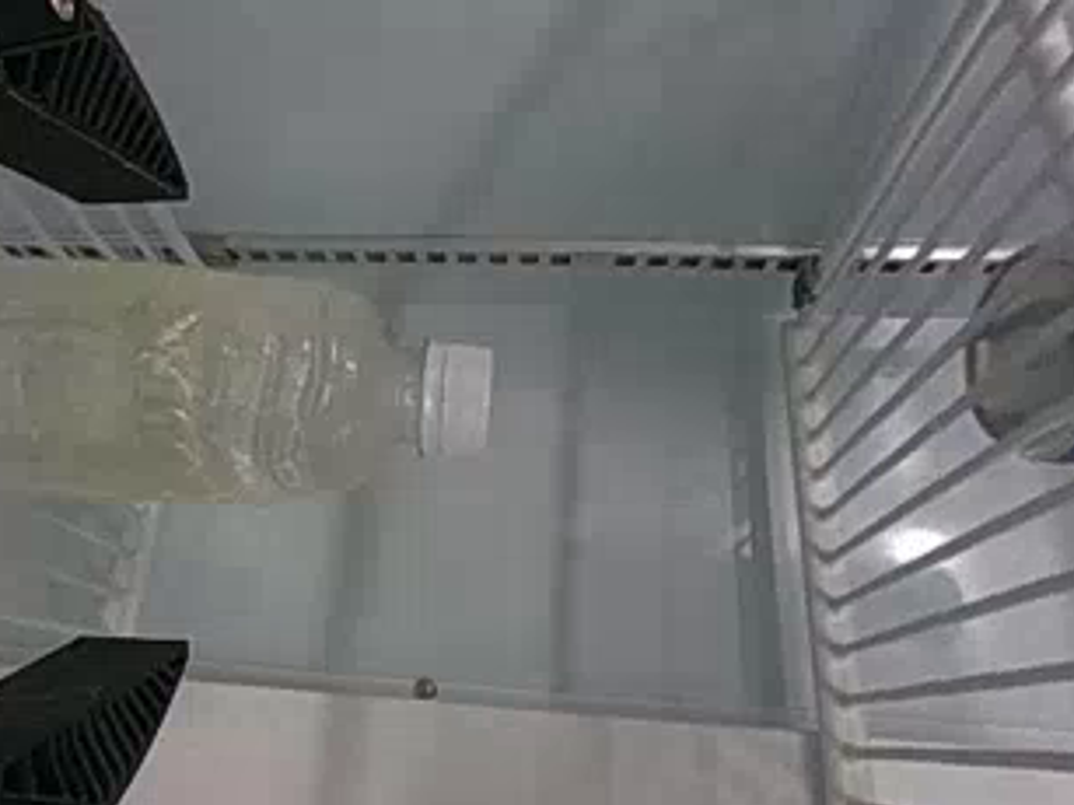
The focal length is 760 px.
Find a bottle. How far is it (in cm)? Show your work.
Position in the image: (99, 379)
Endpoints: (170, 500), (175, 269)
Span in pixels = √((175 - 170)² + (500 - 269)²) = 231 px
Actual span ≈ 5.6 cm
Depth = focal length · actual span / span in pixels = 760 · 5.6 / 231 = 18.4 cm
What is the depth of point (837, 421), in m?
0.316
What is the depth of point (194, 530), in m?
0.351
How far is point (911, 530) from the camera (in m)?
0.315
